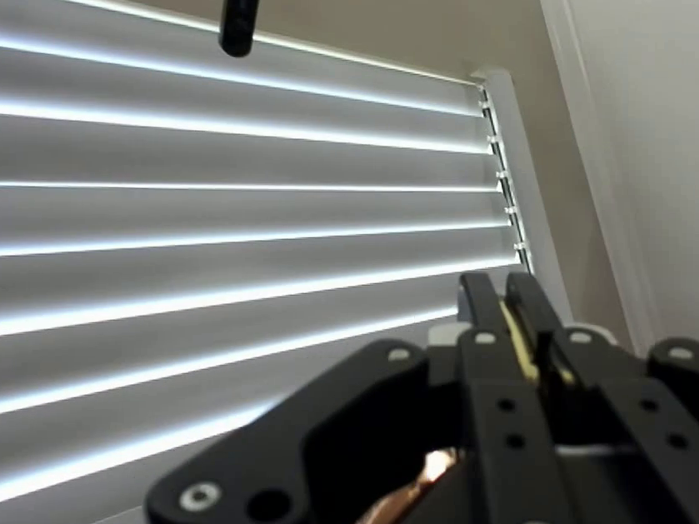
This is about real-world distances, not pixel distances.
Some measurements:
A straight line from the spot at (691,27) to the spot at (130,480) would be 51.1 inches long.
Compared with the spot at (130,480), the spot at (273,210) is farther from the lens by 7.5 inches.
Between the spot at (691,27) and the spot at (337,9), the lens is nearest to the spot at (337,9).
